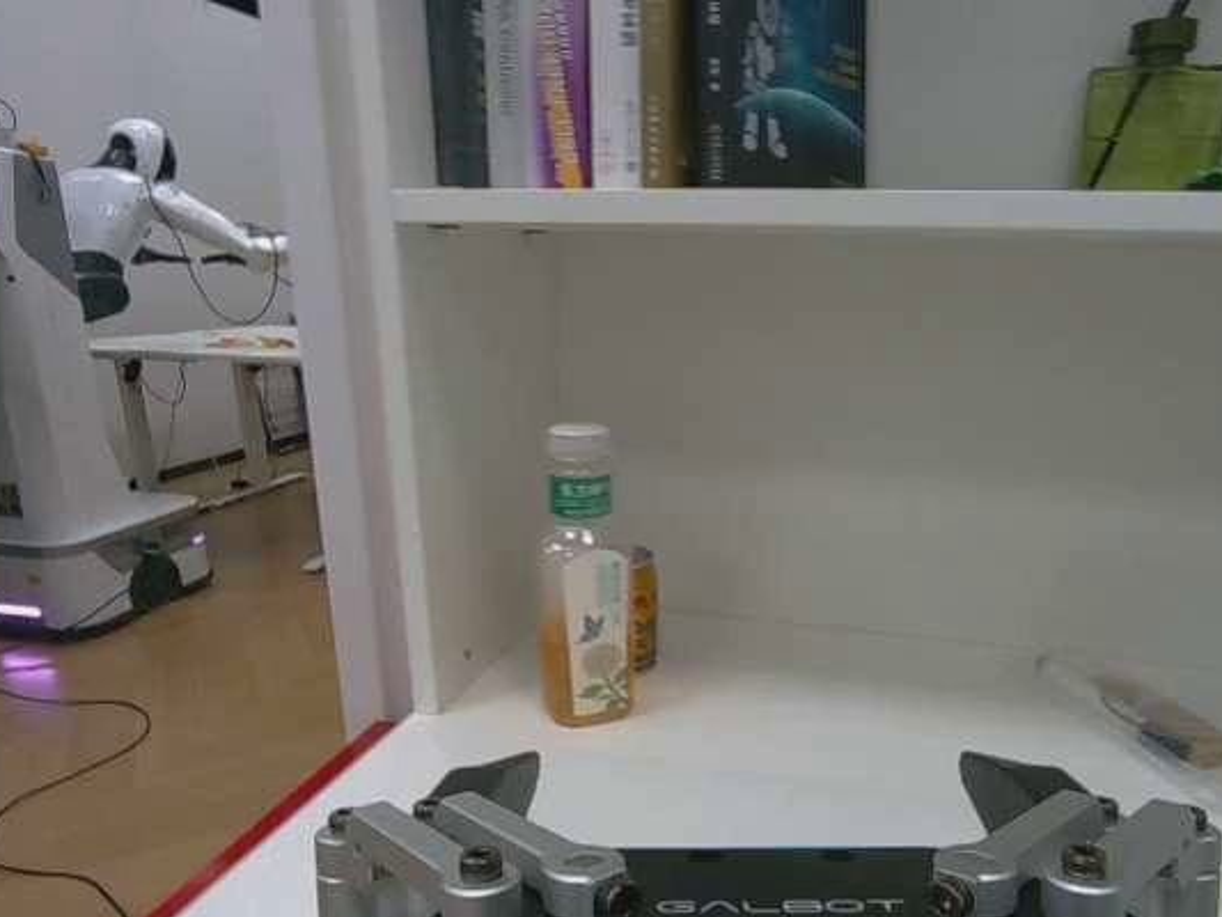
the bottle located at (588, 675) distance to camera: 605 mm.
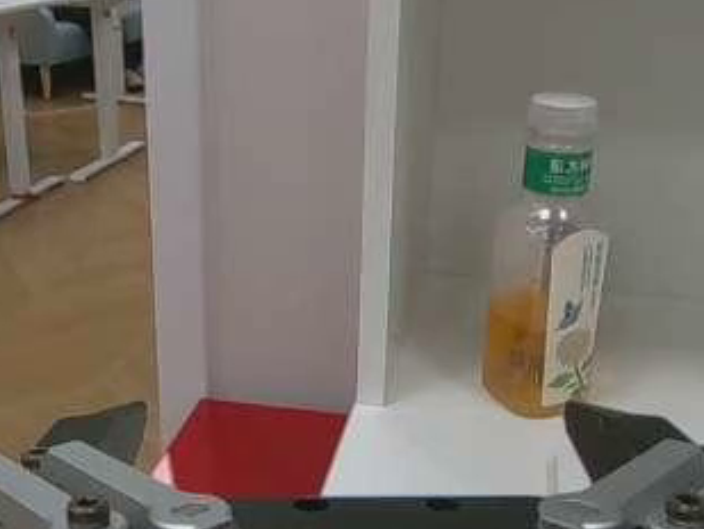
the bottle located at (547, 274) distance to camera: 538 mm.
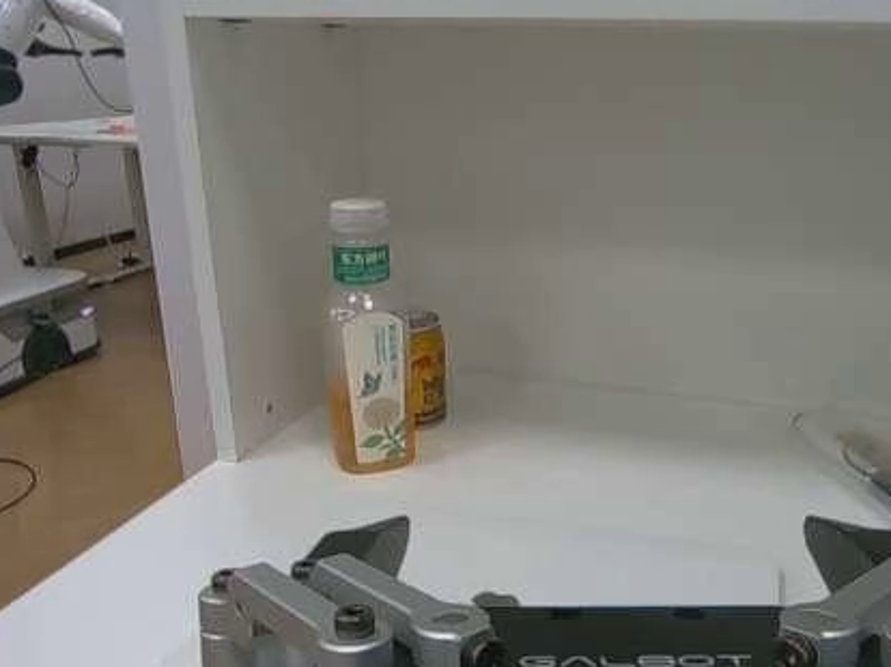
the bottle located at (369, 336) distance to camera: 607 mm.
